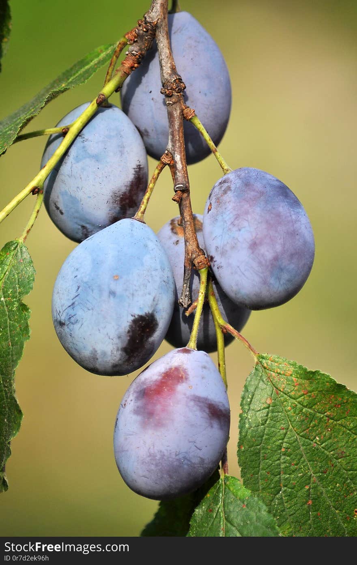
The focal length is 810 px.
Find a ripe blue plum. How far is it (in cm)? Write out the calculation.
Position in the image: (114, 299)
Edge pixels: (97, 373), (132, 218)
Apparent size = √((132 - 97)² + (373 - 218)²) = 159 px
Physical size ≈ 4.5 cm
Depth = focal length · physical size / apparent size = 810 · 4.5 / 159 = 22.9 cm
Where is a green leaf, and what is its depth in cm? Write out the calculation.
Position in the image: (232, 513)
Edge pixels: (196, 508), (274, 520)
Apparent size = √((274 - 196)² + (520 - 508)²) = 79 px
Physical size ≈ 2.2 cm
Depth = focal length · physical size / apparent size = 810 · 2.2 / 79 = 22.6 cm
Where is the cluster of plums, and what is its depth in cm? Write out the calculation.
Position in the image: (150, 266)
Edge pixels: (164, 496), (170, 15)
Apparent size = √((170 - 164)² + (496 - 15)²) = 481 px
Physical size ≈ 13.7 cm
Depth = focal length · physical size / apparent size = 810 · 13.7 / 481 = 23.1 cm
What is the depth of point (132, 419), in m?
0.221
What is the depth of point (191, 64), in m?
0.271
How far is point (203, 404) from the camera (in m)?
0.218
